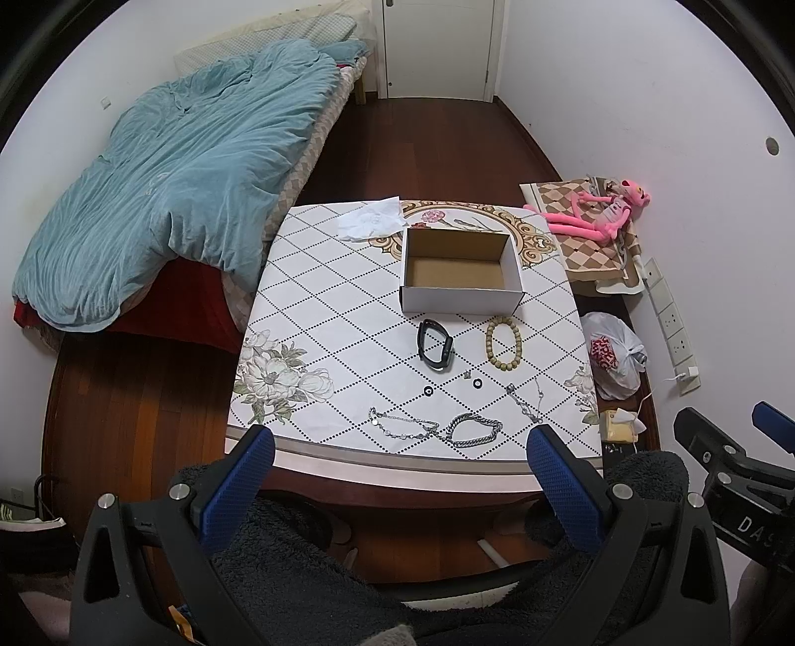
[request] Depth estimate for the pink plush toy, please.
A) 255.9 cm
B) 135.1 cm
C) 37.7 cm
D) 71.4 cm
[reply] D
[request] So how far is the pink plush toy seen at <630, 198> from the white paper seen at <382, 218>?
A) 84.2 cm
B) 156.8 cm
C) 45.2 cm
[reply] A
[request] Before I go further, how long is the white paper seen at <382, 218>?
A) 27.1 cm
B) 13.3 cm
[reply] B
